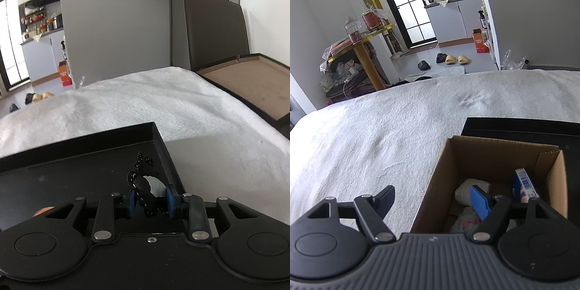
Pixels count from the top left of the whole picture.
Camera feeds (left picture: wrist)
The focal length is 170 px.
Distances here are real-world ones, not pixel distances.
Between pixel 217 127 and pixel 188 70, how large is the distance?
288 mm

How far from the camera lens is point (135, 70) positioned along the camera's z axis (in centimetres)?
139.2

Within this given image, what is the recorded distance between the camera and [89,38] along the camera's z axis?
1.071m

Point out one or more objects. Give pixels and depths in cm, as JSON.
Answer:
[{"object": "black tray", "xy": [69, 165], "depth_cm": 22.6}]

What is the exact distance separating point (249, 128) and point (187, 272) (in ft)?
0.951

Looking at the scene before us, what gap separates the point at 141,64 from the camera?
4.513 feet

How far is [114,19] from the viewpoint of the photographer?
3.396 feet

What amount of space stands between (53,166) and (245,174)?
27.6cm

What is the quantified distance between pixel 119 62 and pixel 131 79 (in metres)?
0.990

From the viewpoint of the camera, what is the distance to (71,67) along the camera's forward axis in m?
1.162

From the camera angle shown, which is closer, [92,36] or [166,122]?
[166,122]

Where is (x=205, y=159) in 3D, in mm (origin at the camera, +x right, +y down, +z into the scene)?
(83, 20, 220)

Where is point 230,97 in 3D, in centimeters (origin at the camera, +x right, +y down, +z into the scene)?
(18.6, -10.4, 31.7)

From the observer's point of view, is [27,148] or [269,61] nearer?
[27,148]

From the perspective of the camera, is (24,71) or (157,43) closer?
(157,43)

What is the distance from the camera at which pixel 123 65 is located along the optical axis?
1.324m

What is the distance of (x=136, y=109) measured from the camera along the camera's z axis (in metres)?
0.341

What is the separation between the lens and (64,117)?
13.84 inches
